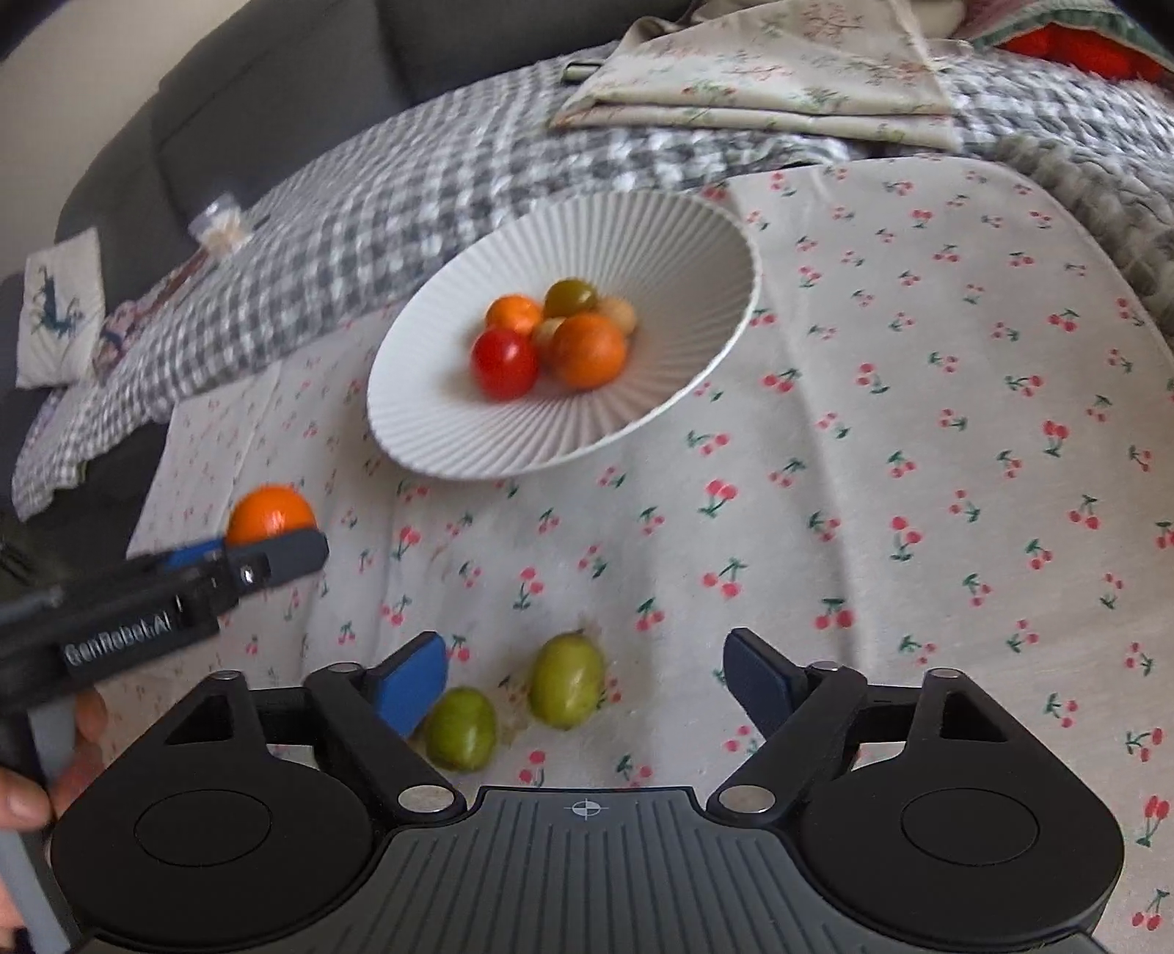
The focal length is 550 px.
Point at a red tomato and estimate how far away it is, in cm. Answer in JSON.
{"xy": [503, 356], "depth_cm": 25.7}
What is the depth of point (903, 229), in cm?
24.8
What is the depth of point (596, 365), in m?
0.247
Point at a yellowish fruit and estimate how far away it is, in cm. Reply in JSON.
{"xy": [613, 306], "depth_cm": 26.7}
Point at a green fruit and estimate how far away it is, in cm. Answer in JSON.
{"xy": [569, 667], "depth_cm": 18.9}
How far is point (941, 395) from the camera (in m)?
0.201
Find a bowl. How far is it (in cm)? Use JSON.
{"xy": [674, 253], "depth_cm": 27.2}
